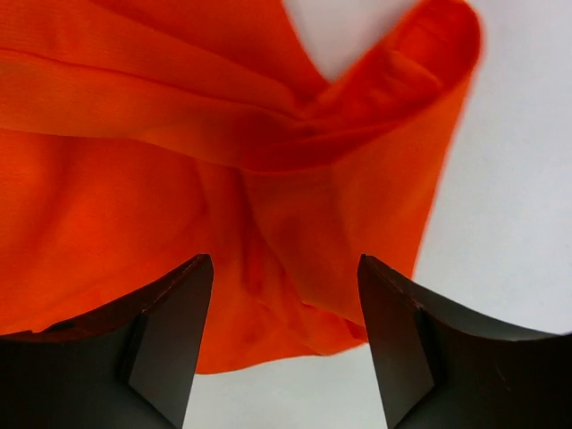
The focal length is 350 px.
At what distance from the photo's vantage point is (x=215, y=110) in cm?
13.5

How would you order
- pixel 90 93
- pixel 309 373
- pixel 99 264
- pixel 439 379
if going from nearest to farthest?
pixel 439 379
pixel 90 93
pixel 99 264
pixel 309 373

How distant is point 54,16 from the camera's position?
4.19 inches

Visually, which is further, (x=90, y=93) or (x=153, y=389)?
(x=90, y=93)

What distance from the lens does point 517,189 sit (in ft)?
0.71

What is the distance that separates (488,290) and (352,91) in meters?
0.21

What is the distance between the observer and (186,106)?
0.13 metres

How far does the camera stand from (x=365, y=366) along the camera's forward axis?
298 millimetres

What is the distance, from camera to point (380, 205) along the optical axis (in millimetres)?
161

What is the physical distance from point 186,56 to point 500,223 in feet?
0.71

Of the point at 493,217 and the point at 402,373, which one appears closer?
the point at 402,373

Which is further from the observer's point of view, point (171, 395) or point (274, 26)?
point (274, 26)

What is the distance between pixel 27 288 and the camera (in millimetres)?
163

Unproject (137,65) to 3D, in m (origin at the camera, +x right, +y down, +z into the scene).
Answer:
(-0.050, -0.050, 0.119)

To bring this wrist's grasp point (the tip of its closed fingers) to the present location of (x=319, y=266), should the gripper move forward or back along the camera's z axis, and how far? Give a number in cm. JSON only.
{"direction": "forward", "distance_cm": 2.1}

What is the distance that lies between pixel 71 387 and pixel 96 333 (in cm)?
1.3

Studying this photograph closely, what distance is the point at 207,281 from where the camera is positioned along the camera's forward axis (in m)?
0.14

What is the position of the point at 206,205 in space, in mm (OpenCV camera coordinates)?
(-36, -4, 165)

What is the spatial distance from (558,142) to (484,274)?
0.10m

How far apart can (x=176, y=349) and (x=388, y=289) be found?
0.07 metres

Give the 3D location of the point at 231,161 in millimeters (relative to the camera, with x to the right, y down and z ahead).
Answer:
(-22, -22, 151)

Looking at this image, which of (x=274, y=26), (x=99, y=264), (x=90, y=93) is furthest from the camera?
(x=99, y=264)

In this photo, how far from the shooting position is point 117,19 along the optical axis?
0.373 ft

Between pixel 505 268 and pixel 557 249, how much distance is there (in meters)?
0.04

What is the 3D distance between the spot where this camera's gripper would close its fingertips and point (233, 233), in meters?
0.04

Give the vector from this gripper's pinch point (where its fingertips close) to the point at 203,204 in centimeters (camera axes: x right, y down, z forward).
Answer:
(-3.7, -2.5, 1.6)

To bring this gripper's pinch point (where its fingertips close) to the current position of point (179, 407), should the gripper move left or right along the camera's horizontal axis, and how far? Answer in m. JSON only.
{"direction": "left", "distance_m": 0.032}
